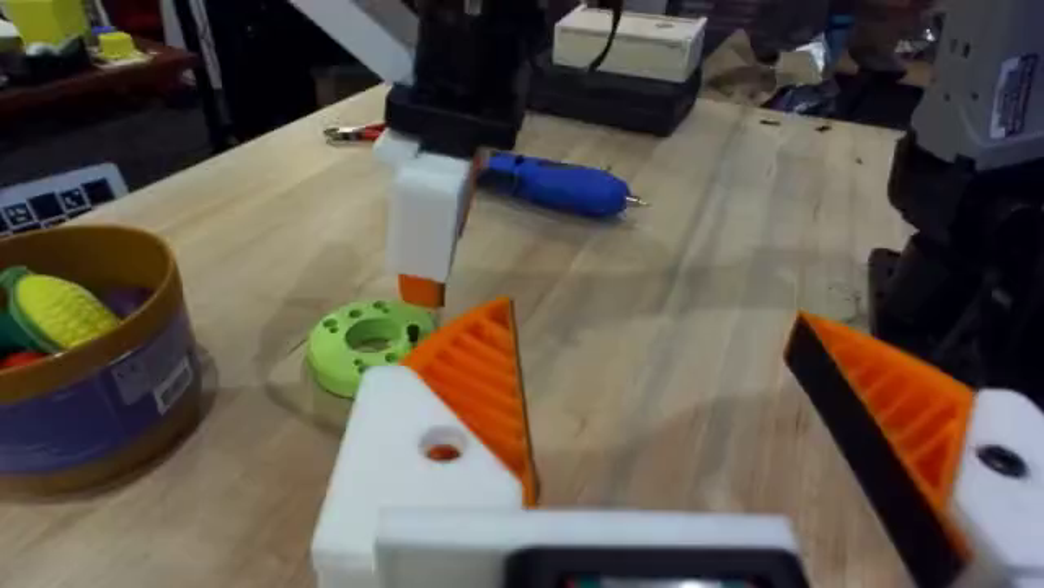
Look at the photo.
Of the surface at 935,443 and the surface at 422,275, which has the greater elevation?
The surface at 935,443.
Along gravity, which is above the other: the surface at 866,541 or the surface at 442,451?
The surface at 442,451.
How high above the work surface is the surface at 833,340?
19.2 cm.
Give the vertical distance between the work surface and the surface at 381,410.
20.2 cm.
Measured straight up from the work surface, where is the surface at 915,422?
19.2 cm.
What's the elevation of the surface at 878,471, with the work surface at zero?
18.5 cm.
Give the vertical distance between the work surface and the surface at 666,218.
0.0 cm.
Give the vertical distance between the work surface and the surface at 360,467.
20.3 cm.
